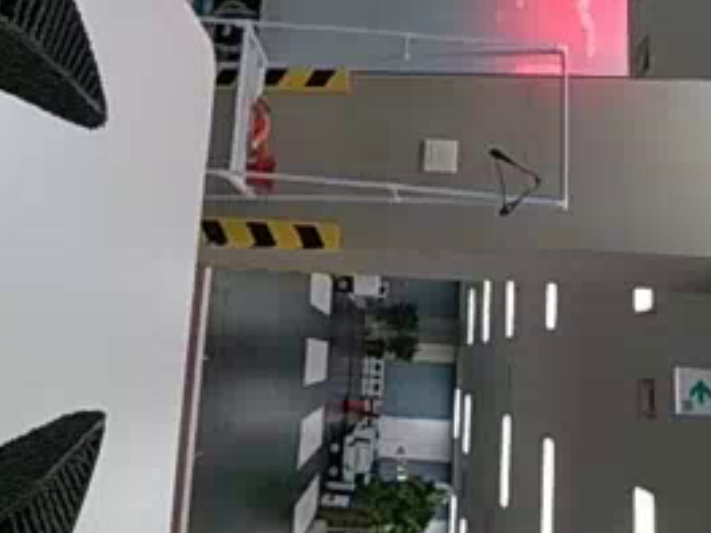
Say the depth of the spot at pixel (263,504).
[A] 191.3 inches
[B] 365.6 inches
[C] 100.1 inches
A
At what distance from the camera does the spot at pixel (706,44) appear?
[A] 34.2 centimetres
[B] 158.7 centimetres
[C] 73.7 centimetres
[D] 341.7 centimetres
D
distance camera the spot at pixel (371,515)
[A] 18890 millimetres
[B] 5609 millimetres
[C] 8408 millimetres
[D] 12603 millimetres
C
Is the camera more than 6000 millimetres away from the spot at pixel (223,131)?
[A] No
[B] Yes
A
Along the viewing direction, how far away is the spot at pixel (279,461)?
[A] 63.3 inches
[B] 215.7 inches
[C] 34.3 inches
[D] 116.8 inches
B
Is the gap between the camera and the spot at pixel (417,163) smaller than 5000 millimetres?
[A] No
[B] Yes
B
